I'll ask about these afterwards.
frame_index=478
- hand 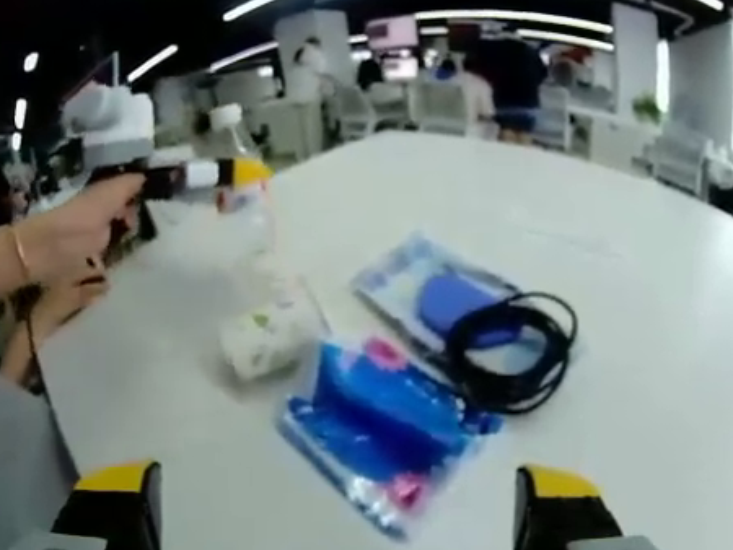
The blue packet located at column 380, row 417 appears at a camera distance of 20.5 centimetres.
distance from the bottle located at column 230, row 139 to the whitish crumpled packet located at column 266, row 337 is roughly 21.5 centimetres
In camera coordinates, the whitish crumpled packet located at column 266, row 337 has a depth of 24.5 centimetres.
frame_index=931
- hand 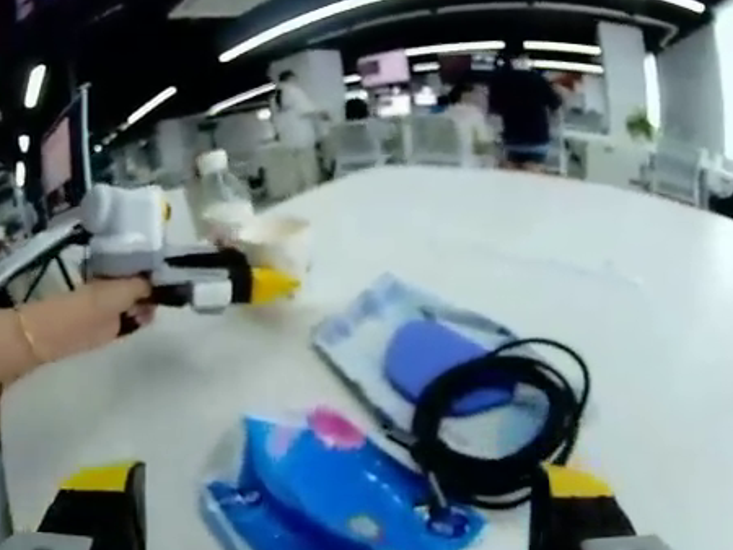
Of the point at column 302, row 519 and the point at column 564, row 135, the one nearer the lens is the point at column 302, row 519.
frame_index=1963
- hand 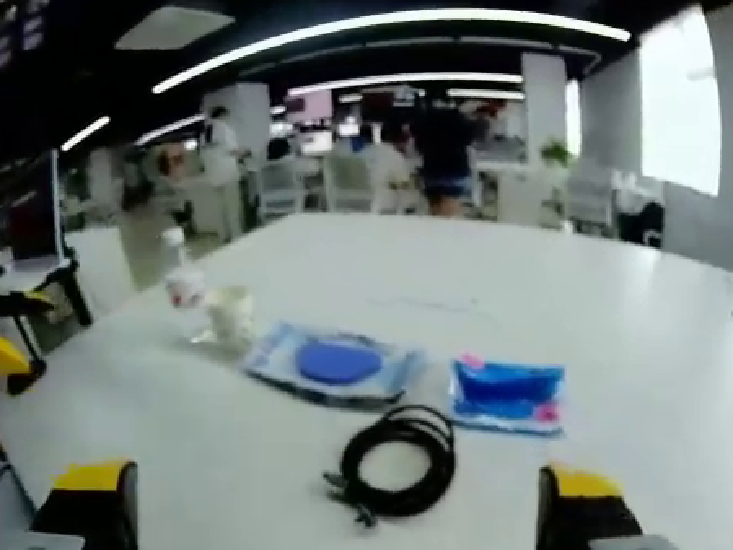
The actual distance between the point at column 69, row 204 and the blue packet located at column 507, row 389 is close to 599.8 centimetres.
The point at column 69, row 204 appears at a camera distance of 383.6 centimetres.
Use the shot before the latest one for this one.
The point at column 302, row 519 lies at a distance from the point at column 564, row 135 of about 303.1 centimetres.
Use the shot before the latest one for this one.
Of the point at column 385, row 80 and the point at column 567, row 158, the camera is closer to the point at column 567, row 158.
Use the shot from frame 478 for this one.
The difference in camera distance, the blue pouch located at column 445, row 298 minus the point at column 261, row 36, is -385.1 centimetres.
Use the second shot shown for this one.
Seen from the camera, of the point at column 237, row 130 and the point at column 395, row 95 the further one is the point at column 237, row 130.
